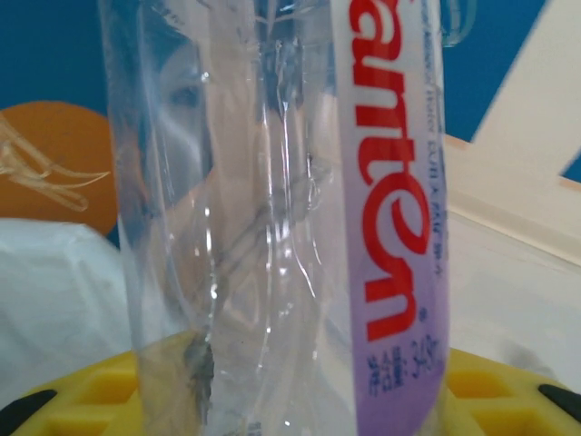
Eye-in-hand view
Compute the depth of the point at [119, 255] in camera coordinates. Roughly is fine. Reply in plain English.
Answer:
Looking through the camera, the point at [119, 255] is about 21 centimeters away.
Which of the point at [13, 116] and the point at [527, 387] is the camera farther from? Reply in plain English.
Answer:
Between the point at [13, 116] and the point at [527, 387], the greater distance from the camera belongs to the point at [13, 116].
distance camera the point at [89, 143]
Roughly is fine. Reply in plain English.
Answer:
The point at [89, 143] is at a depth of 30 centimeters.
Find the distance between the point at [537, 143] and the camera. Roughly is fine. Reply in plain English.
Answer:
The range from the camera to the point at [537, 143] is 48 centimeters.
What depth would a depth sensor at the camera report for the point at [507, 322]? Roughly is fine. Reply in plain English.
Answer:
The distance between the lens and the point at [507, 322] is 49 centimeters.
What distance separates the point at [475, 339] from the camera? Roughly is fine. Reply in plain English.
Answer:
Seen from the camera, the point at [475, 339] lies at a depth of 47 centimeters.
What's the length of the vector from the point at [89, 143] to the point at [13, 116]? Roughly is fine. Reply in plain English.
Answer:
The Euclidean distance from the point at [89, 143] to the point at [13, 116] measures 6 centimeters.
